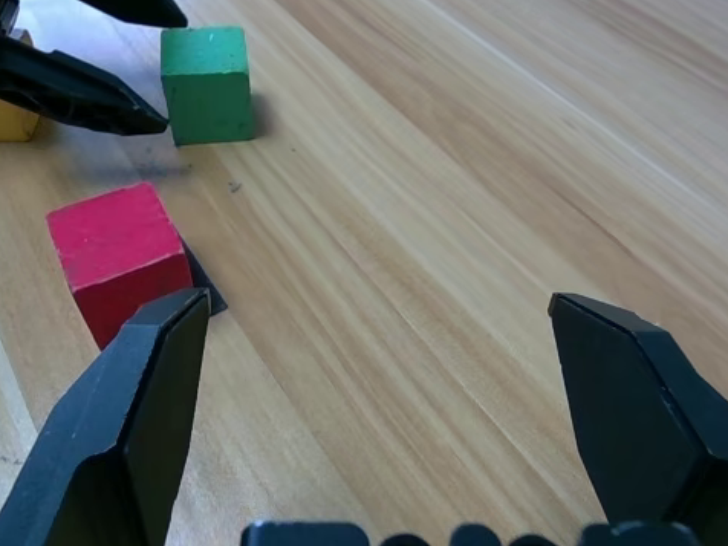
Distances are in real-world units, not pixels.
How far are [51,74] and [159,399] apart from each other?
198 millimetres

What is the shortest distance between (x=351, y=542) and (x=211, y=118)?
26.0 centimetres

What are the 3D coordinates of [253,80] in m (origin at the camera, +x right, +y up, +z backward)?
(-0.062, 0.107, -0.336)

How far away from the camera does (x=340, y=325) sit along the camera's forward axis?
0.237 metres

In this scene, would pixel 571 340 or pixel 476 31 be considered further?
pixel 476 31

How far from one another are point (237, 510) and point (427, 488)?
0.062m

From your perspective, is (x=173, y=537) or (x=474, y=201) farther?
(x=474, y=201)

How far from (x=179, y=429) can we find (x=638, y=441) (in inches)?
3.00

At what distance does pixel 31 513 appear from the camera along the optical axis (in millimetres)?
68

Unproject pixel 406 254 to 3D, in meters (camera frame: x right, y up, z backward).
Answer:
(0.018, 0.008, -0.262)

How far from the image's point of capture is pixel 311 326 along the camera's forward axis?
236mm

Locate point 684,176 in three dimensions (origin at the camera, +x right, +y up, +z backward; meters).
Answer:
(0.157, 0.047, -0.305)

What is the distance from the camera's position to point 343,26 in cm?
37.5

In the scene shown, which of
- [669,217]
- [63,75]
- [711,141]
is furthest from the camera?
[711,141]

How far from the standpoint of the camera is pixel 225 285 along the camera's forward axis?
0.246m

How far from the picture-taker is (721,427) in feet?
0.273

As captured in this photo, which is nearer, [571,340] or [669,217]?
[571,340]

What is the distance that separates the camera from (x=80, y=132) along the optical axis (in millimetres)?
300

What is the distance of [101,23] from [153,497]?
35.6cm

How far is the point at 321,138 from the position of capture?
1.007 feet

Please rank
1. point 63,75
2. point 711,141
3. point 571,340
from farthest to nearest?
point 711,141 > point 63,75 > point 571,340

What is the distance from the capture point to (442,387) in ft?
0.730
